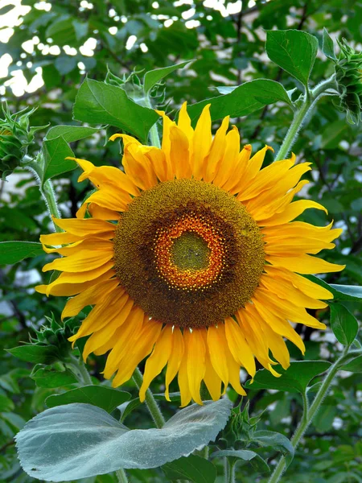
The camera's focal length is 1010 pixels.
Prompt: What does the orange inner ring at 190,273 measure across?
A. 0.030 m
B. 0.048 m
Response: B

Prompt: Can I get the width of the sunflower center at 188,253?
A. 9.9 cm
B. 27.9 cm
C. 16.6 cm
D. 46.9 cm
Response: A

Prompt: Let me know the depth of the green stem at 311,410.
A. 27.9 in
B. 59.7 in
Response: A

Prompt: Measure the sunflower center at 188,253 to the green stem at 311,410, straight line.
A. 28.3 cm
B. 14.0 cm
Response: B

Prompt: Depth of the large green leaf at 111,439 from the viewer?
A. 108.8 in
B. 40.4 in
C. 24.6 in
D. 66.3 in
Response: C

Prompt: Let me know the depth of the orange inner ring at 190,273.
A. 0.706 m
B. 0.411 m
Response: A

